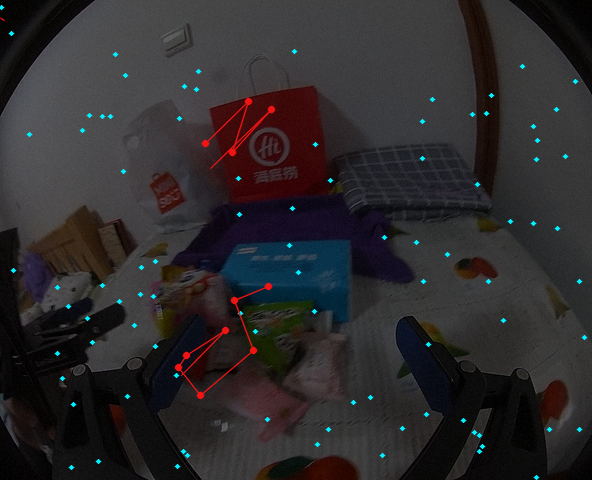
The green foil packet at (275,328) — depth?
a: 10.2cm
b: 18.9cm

b

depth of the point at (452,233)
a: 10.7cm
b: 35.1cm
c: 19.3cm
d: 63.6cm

b

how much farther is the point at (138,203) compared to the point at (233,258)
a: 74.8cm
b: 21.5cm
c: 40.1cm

b

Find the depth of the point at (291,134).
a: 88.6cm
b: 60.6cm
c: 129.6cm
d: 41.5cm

d

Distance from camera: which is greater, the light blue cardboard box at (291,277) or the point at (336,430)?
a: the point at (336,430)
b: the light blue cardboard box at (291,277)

b

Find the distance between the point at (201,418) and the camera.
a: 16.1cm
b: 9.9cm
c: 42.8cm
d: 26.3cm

a

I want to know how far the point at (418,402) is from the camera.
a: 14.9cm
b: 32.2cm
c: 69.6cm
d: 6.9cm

a

